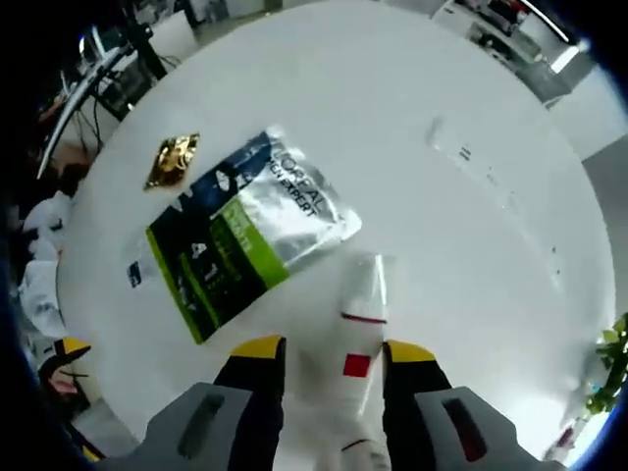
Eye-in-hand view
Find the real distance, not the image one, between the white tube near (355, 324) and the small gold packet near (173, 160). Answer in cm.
22.7cm
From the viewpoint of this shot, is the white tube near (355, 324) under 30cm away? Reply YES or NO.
YES
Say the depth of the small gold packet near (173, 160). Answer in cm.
15.5cm
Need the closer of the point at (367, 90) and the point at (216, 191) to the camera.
The point at (216, 191)
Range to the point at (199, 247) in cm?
14.2cm
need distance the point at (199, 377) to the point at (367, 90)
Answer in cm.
32.3cm
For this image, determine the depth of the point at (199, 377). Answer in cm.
12.5cm
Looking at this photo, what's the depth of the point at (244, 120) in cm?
16.5cm
